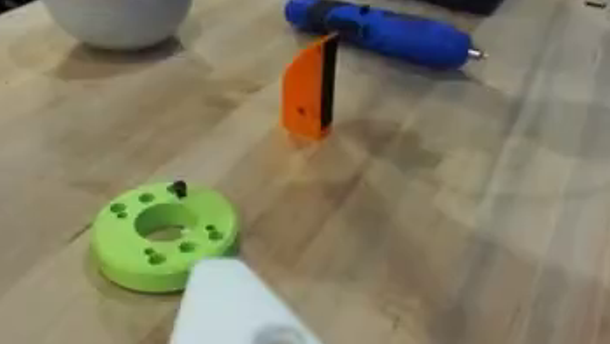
**Find the distance between the surface at <360, 251> and the camera. I need it in inches. Round it.**
That's 16 inches.

**What's the camera depth reading for the surface at <20, 78>, in inches? Round it.**
Around 24 inches.

**Calculate the distance from the surface at <458, 281> to the surface at <360, 251>. I need it in inches. Round it.**
Straight line: 3 inches.

**what is distance of the surface at <326, 11> to the camera
I need it in inches. Round it.**
The surface at <326, 11> sits about 27 inches away.

**Need the farther of the surface at <146, 158> and the surface at <460, 99> from the camera.**
It's the surface at <460, 99>.

